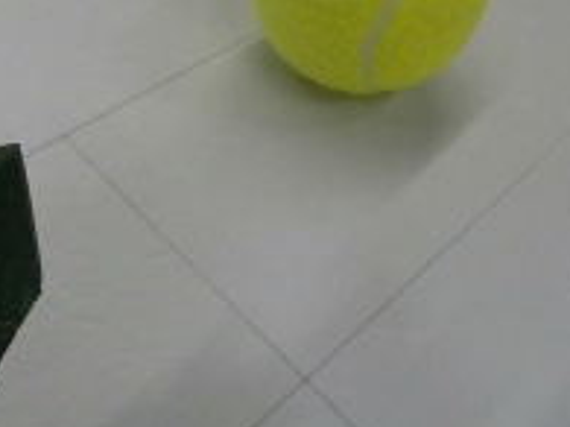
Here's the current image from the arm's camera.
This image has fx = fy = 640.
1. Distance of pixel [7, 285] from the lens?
8.6 cm
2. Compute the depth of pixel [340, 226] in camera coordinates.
16.4 cm
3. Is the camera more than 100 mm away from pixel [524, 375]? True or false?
true
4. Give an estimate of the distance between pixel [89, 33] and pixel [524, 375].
15.7 cm
